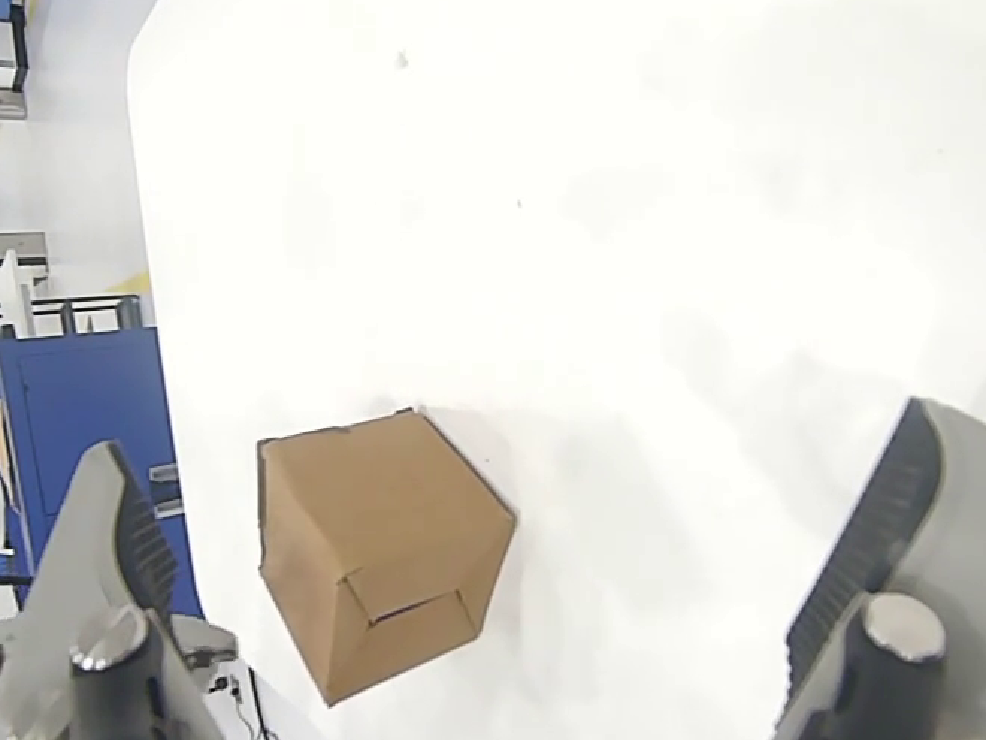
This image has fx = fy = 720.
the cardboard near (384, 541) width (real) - 107 millimeters.
